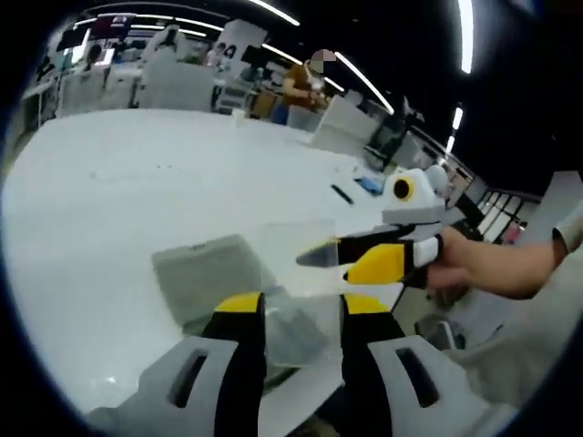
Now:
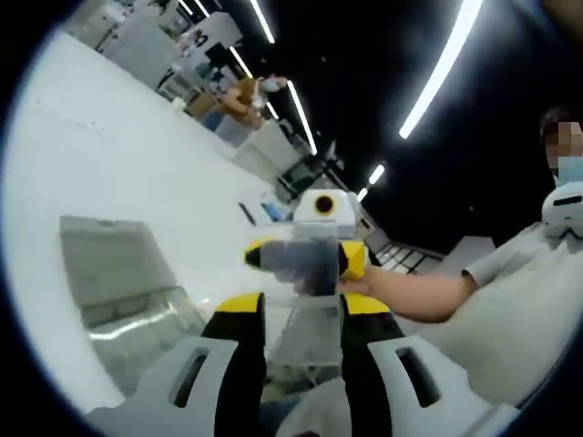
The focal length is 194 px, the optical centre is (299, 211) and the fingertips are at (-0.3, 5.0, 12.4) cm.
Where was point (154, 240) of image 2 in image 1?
[250, 248]
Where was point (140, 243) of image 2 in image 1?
[238, 254]
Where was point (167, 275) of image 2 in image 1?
[266, 277]
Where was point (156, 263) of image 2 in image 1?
[254, 268]
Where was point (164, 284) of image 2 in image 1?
[264, 286]
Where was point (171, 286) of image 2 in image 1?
[272, 287]
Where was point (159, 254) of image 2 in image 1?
[257, 259]
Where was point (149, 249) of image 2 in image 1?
[247, 257]
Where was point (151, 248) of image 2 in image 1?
[248, 255]
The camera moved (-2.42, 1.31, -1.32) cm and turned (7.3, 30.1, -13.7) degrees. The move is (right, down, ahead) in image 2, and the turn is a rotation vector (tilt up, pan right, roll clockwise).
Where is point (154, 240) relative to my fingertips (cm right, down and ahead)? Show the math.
In image 1: (250, 248)
Lens distortion: too large to triangulate
Depth ~ 23.8 cm
Right of the camera ~ -22.7 cm
Down from the camera ~ 4.6 cm
From the fingertips = (right, down, depth) - fingertips = (-22.7, 4.6, 23.8) - (-0.3, 5.0, 12.4) = (-22.4, -0.4, 11.4) cm
Between the fingers? no
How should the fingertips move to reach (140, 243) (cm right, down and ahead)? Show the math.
In image 1: (238, 254)
Lens distortion: too large to triangulate
Depth ~ 22.0 cm
Right of the camera ~ -24.4 cm
Down from the camera ~ 4.9 cm
From the fingertips = (right, down, depth) - fingertips = (-24.4, 4.9, 22.0) - (-0.3, 5.0, 12.4) = (-24.1, -0.1, 9.6) cm
Between the fingers? no
